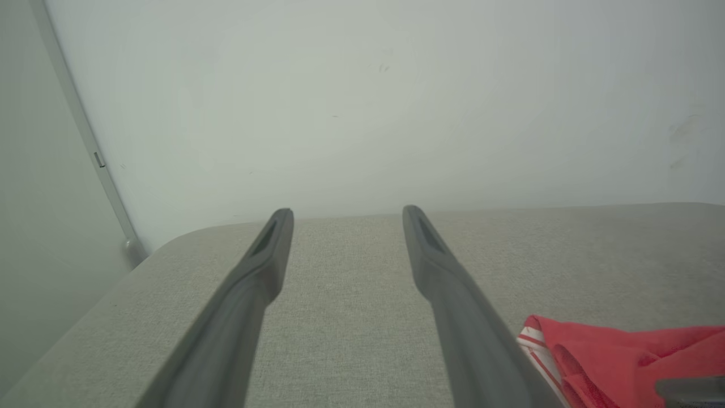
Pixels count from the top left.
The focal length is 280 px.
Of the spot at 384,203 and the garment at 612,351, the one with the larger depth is the spot at 384,203.
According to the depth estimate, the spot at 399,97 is 59.2 cm from the camera.
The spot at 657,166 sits 67.1 cm from the camera.
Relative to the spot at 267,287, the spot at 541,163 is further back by 57.8 cm.
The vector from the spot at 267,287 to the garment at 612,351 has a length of 26.3 cm.
